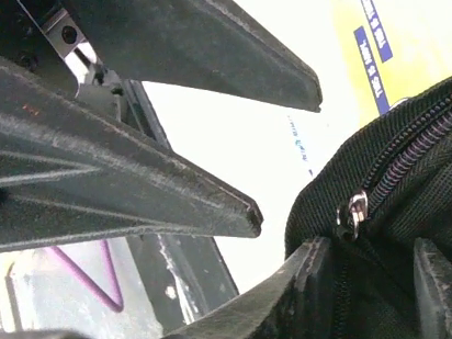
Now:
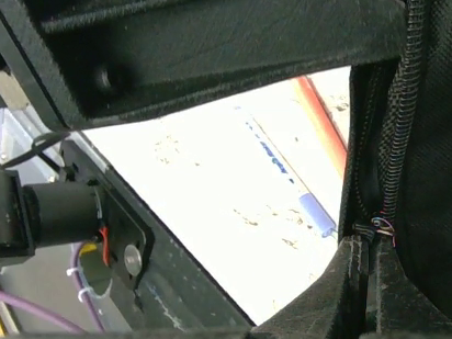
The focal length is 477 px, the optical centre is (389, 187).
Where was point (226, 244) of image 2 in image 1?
hidden
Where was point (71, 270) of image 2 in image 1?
hidden
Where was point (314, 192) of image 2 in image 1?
hidden
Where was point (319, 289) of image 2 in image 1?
on the gripper
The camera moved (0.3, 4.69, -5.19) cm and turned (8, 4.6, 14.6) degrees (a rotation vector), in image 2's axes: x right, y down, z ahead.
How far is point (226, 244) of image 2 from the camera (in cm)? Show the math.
Same point in image 1: hidden, so can't triangulate
Depth by eye ≈ 37.8 cm
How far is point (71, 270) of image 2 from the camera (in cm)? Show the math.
Same point in image 1: hidden, so can't triangulate
Depth by eye ≈ 54.2 cm
